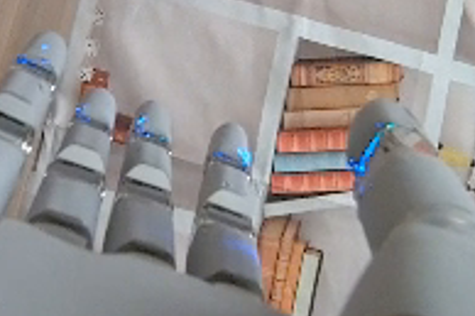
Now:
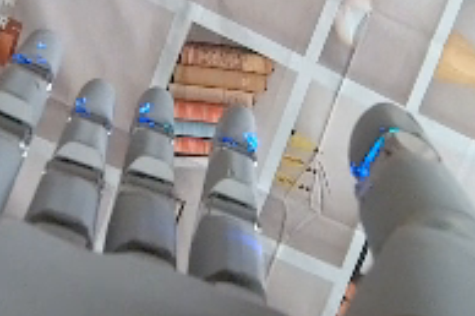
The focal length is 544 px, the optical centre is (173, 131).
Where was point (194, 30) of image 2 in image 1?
[303, 47]
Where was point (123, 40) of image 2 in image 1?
[224, 71]
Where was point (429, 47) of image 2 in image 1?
out of view
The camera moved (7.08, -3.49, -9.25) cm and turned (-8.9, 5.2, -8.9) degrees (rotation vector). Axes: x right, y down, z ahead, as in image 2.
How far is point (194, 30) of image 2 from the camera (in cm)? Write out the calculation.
Same point in image 1: (303, 47)
Lens distortion: small, but non-square pixels can throw off triangulation
Estimated depth ≈ 61.1 cm
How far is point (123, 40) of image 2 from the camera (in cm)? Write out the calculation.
Same point in image 1: (224, 71)
Lens distortion: small, but non-square pixels can throw off triangulation
Estimated depth ≈ 60.2 cm
